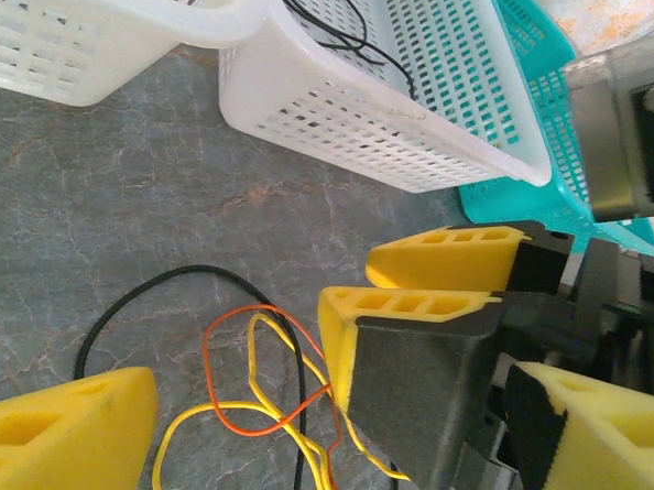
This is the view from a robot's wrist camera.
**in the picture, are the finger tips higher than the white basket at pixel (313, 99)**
no

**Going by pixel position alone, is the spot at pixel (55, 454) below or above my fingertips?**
below

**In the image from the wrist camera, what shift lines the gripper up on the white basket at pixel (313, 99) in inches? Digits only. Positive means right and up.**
[-0.4, 1.3]

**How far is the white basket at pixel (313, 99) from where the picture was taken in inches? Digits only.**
8.8

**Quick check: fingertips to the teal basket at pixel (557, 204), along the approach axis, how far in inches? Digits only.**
9.9

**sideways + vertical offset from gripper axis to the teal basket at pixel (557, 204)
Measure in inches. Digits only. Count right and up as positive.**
[7.1, -2.4]

